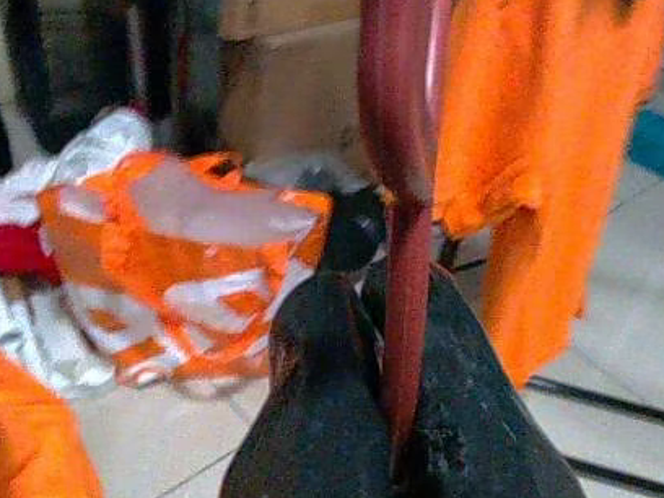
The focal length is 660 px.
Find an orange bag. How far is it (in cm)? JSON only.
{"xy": [181, 256], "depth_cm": 79.5}
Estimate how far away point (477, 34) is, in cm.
54.4
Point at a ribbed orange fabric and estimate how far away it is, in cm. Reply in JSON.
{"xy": [554, 61], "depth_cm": 56.0}
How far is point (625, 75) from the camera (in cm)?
65.5
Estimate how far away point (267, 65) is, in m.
1.00
